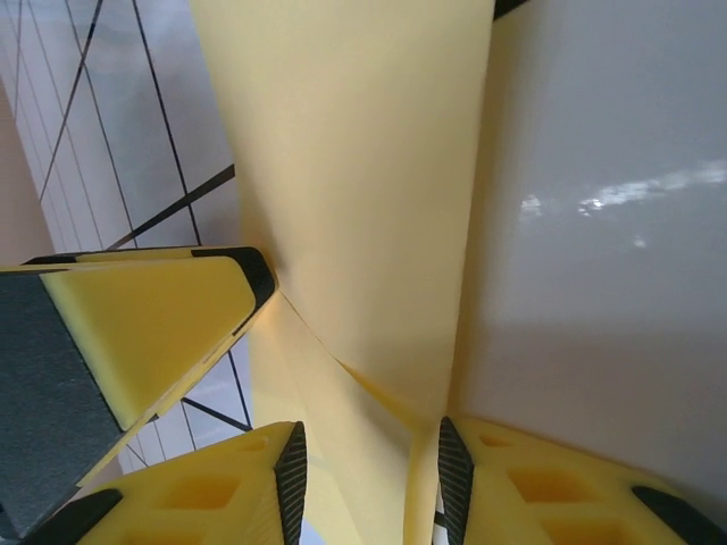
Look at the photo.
[request] Tell me how far into the scene point [452, 136] sits, measured from the camera.
a) 2 inches
b) 3 inches
[reply] b)
[request] Tell me the distance from the viewpoint to point [356, 375].
a) 5 inches
b) 17 inches
c) 9 inches
d) 2 inches
[reply] a)
[request] Please tell me the depth of point [489, 460] as seen from the camera.
a) 1 inch
b) 3 inches
c) 6 inches
d) 11 inches
[reply] b)
